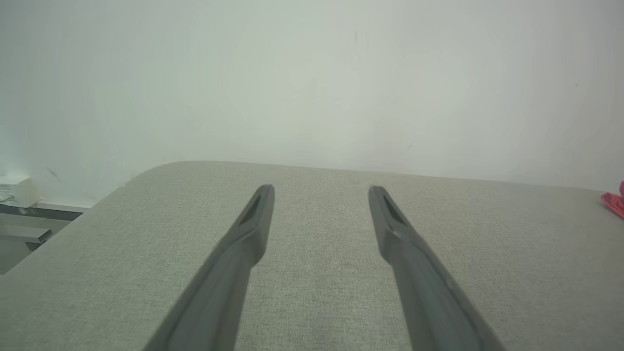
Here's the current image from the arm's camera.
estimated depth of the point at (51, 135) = 64.2 cm.
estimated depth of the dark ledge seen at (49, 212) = 73.1 cm.
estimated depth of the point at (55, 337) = 17.8 cm.
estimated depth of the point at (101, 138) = 64.2 cm.
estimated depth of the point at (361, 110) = 59.3 cm.
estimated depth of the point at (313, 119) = 60.5 cm.
